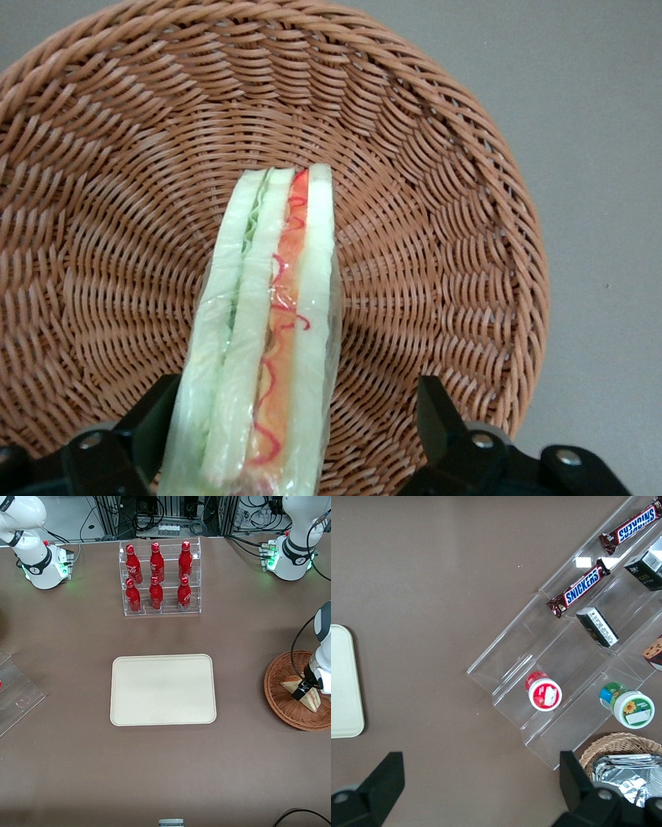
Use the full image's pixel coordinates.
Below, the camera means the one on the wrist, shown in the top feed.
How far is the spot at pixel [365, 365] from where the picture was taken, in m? I'd estimate 0.230 m.
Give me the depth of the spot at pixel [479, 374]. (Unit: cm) Maybe 20.6 cm.
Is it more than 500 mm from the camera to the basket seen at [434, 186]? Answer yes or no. no
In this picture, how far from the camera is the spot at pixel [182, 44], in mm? Its depth is about 183 mm.
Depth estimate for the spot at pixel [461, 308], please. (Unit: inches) I'd estimate 8.7 in.
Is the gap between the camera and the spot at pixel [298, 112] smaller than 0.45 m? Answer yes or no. yes
